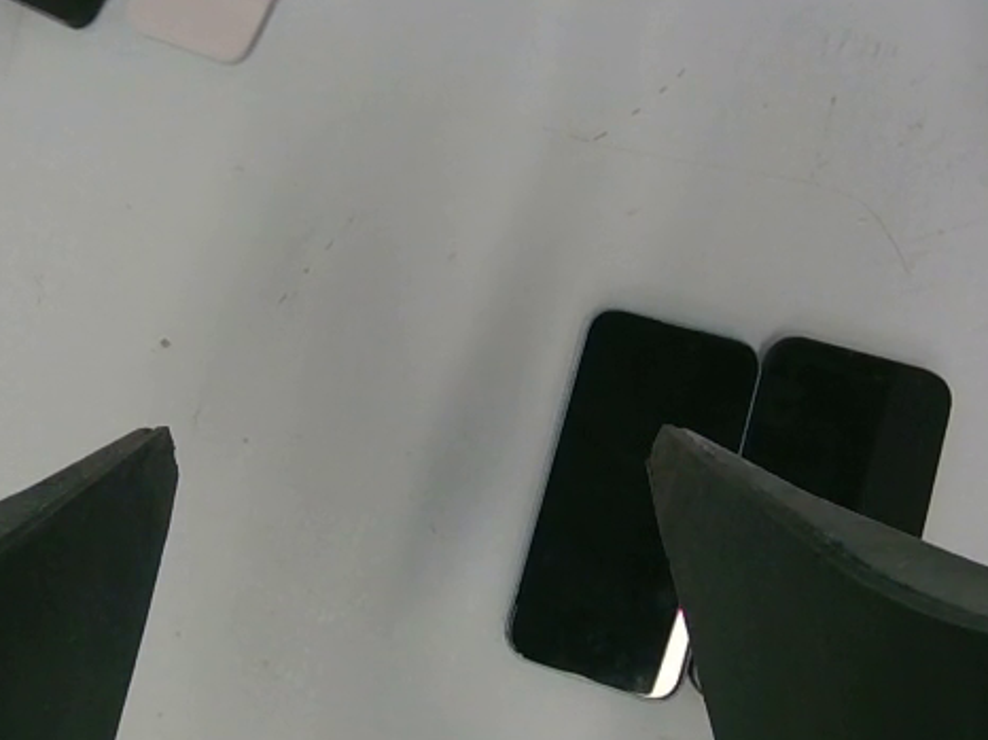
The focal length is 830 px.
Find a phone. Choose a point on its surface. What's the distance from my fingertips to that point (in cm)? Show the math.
Where the fingertips would meet: at (409, 445), depth ≈ 14.9 cm
Phone: at (592, 615), depth ≈ 32.3 cm
Ahead = object depth - fingertip depth = 32.3 - 14.9 = 17.4 cm
Right of the fingertips ≈ 7.0 cm
Down from the fingertips ≈ 8.6 cm
Total distance = sqrt(ahead^2 + right^2 + down^2) = sqrt(17.4^2 + 7.0^2 + 8.6^2) = 20.6 cm
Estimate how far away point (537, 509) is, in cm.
33.8
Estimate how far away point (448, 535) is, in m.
0.341
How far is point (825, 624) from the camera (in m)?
0.087
